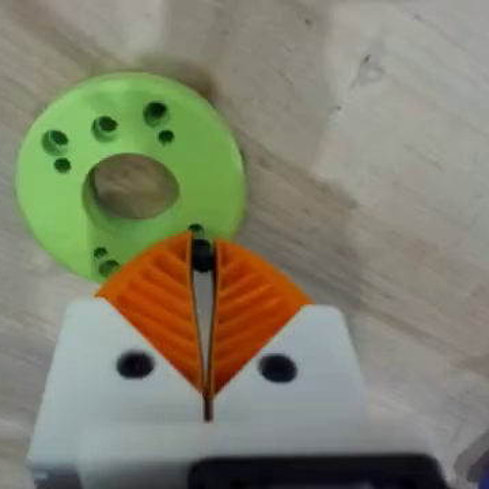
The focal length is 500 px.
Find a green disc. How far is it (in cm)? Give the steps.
Pixel: (129, 113)
Edge pixels: (21, 204), (231, 134)
Span in pixels = sqrt((231 - 21)^2 + (204 - 134)^2) = 221 px
Actual span ≈ 8.4 cm
Depth = focal length * actual span / span in pixels = 500 * 8.4 / 221 = 19.0 cm
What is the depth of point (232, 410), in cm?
10.9
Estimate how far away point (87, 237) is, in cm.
19.9
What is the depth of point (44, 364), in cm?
25.8
